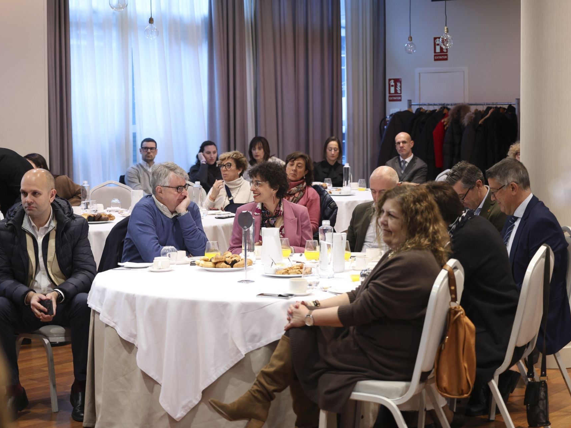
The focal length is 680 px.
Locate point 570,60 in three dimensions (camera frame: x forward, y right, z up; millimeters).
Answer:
(4269, 1773, 955)

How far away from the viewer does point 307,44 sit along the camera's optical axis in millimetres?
10165

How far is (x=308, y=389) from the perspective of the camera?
104 inches

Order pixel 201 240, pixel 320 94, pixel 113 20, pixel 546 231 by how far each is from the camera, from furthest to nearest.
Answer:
pixel 320 94, pixel 113 20, pixel 201 240, pixel 546 231

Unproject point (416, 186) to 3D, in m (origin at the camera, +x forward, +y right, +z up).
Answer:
(2.73, 0.52, 0.11)

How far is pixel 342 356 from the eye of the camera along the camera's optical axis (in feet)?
8.52

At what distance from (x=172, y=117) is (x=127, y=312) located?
628cm

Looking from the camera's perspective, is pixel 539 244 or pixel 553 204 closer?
pixel 539 244

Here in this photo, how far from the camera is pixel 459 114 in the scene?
30.9 ft

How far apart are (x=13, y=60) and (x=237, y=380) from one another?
17.7 feet

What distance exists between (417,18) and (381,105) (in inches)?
55.5

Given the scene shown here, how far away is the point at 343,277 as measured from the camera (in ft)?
10.9

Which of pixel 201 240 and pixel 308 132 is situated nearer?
pixel 201 240

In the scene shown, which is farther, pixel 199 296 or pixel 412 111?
pixel 412 111

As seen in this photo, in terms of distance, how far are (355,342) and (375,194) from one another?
6.89 feet

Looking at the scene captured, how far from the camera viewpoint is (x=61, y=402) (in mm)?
3881

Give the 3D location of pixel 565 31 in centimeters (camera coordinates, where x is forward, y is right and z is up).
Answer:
(427, 174, 114)

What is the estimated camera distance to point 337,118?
10.5m

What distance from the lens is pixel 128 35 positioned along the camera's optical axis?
8.59 meters

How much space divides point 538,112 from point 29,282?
3249mm

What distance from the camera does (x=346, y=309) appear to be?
2.57 m

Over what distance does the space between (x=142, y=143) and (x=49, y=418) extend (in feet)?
17.1

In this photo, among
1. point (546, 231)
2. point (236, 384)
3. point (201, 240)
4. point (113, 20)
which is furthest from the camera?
point (113, 20)
